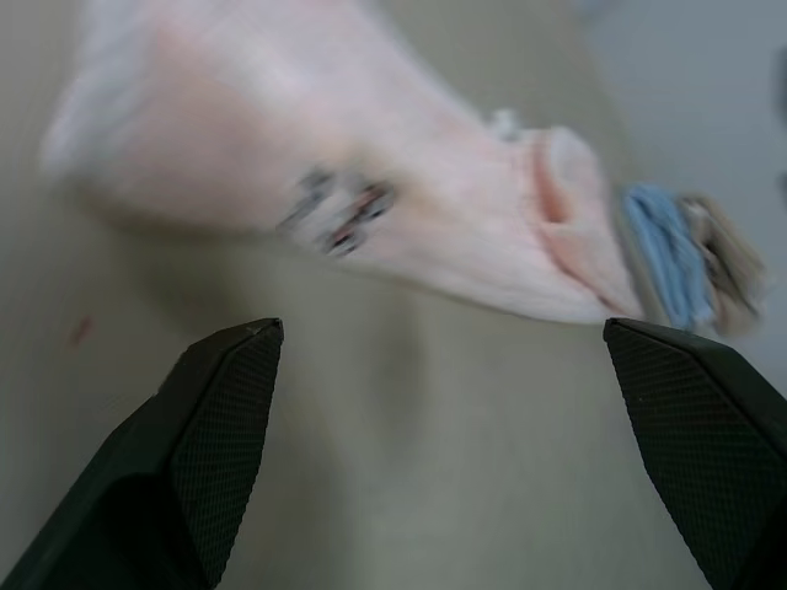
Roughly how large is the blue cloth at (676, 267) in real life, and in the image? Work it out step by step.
Real size: about 15.8 cm
Endpoints: (644, 185), (699, 324)
Apparent size = sqrt((699 - 644)^2 + (324 - 185)^2) = 149 px
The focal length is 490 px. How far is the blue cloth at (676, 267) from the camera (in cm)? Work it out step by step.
Distance = focal length * real size / apparent size = 490 * 15.8 / 149 = 52.0 cm
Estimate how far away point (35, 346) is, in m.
0.082
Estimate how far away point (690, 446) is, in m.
0.074
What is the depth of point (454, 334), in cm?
18.1
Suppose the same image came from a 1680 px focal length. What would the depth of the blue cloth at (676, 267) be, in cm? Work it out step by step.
Distance = focal length * real size / apparent size = 1680 * 15.8 / 149 = 178.1 cm
